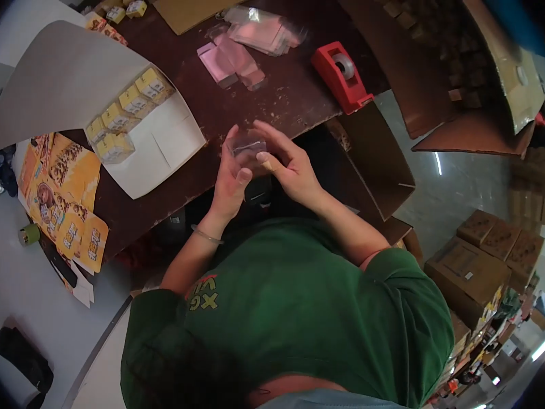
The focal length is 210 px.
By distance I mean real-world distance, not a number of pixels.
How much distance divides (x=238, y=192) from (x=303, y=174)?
101 millimetres

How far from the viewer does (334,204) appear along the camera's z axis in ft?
1.128

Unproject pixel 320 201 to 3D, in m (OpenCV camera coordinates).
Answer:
(0.077, -0.004, 0.328)

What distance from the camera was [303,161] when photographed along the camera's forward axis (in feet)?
0.996

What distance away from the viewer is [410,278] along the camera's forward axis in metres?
0.230

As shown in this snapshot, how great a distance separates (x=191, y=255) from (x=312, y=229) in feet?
0.826

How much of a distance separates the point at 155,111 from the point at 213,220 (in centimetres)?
28.0

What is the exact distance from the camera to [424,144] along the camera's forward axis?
43.2cm

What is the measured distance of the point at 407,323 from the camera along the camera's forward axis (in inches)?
6.45

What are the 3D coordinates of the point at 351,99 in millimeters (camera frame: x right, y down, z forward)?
(158, -205, 354)

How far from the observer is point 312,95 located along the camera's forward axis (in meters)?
0.397

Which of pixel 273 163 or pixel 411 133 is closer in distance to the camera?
pixel 273 163

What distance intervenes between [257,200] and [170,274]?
226 mm

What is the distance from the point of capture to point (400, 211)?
4.074 feet

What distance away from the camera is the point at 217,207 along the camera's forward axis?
0.326 metres

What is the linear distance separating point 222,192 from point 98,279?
2.774ft

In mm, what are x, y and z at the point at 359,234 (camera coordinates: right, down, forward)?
(161, 55, 360)

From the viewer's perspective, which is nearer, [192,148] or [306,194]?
[306,194]

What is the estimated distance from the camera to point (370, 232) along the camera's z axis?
0.373 metres

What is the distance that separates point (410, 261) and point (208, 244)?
34.3 cm
